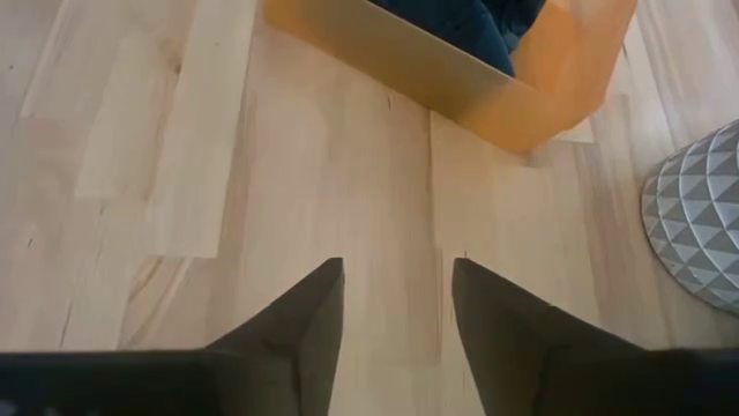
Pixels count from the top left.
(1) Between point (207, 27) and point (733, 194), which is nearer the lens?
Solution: point (733, 194)
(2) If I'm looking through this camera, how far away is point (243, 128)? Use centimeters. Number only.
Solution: 26.2
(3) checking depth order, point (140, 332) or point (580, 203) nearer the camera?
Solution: point (140, 332)
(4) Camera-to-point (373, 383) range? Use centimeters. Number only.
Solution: 21.9
